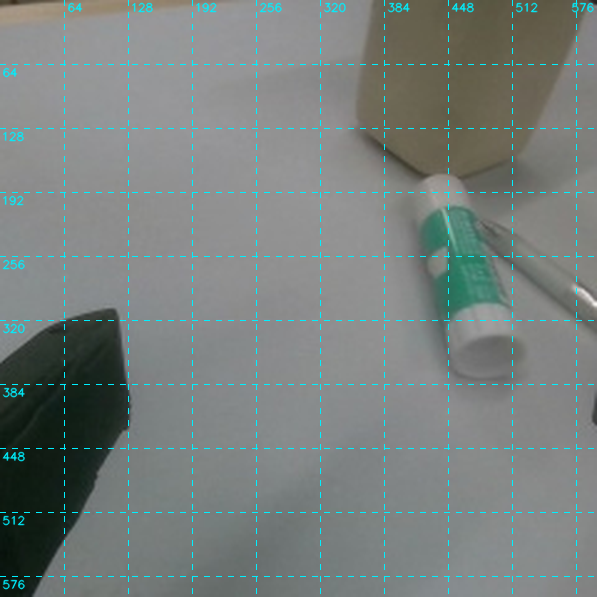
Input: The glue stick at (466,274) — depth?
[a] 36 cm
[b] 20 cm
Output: [b]
